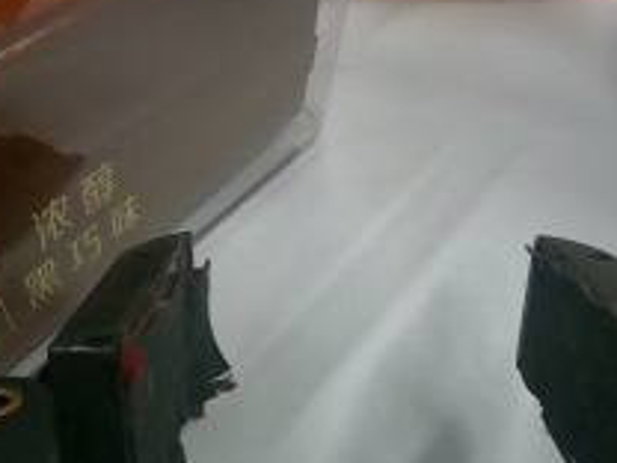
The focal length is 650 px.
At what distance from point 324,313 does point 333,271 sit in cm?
1.1

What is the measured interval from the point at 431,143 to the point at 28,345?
0.107 m

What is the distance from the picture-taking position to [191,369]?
92 millimetres

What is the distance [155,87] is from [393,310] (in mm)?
65

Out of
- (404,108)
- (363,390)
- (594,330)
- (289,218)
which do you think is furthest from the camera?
(404,108)

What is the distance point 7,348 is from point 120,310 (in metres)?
0.039

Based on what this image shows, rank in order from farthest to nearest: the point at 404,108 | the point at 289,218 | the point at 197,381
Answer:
the point at 404,108 > the point at 289,218 > the point at 197,381

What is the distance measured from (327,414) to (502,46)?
0.132 m

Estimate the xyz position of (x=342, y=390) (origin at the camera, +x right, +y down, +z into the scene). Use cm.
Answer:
(0.6, 3.0, 12.1)

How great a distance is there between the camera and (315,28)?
0.138 m

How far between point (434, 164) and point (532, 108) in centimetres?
4.0

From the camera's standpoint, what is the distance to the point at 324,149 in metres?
0.160

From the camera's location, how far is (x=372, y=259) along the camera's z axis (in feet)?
0.464

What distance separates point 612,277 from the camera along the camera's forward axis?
82mm

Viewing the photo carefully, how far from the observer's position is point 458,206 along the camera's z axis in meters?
0.155

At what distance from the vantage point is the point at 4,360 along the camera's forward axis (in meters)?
0.103

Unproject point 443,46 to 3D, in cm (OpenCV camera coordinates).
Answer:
(4.0, -5.5, 19.4)

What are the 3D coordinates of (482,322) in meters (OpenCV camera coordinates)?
(0.036, 0.019, 0.135)

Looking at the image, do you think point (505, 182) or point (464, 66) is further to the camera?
point (464, 66)

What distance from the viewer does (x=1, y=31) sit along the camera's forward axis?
0.073 meters

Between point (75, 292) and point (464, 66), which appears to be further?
point (464, 66)

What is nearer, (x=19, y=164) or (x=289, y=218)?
(x=19, y=164)

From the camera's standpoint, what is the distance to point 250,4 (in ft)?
0.372
